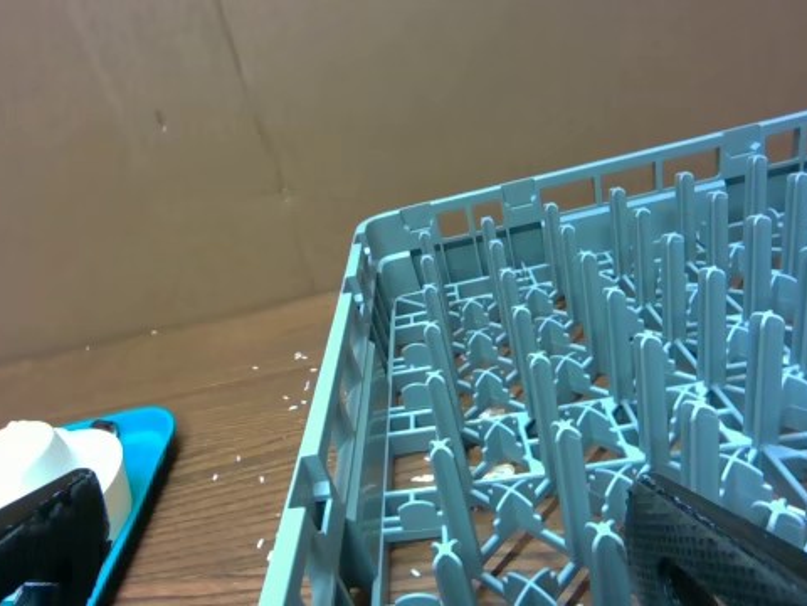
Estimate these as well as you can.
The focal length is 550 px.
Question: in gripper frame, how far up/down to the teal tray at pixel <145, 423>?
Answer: 222 mm down

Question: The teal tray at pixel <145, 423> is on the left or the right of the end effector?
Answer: left

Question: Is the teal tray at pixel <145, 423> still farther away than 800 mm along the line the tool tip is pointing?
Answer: no

